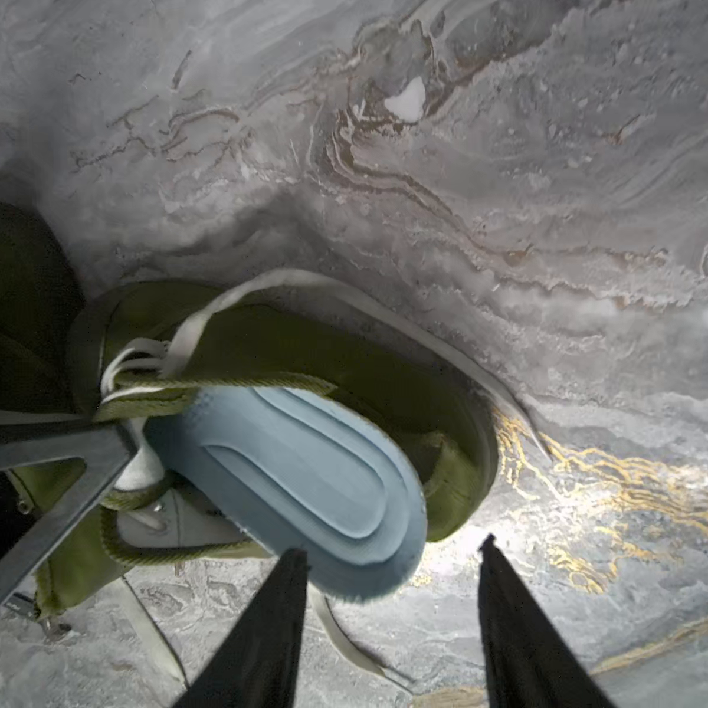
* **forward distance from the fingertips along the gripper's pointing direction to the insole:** 7.0 cm
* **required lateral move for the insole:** left
